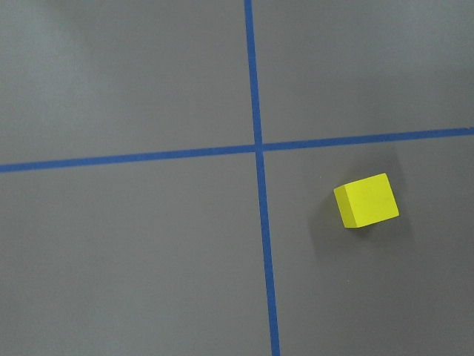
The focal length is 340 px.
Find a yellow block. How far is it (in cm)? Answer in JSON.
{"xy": [366, 200], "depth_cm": 38.6}
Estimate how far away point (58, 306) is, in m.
0.43
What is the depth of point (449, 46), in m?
0.45
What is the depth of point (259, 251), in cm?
43.1
